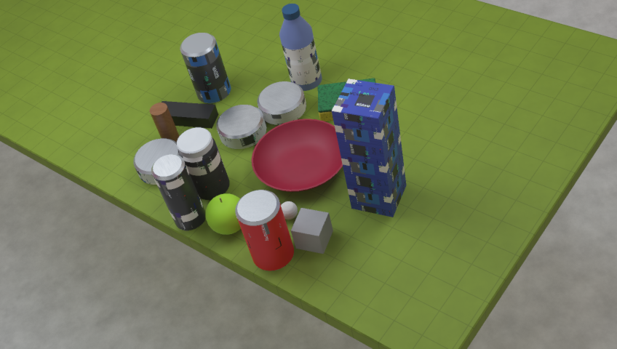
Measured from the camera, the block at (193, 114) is 1.5 m away.
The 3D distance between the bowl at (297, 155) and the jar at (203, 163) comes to 0.2 m.
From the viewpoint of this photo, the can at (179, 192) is 1.2 m away.
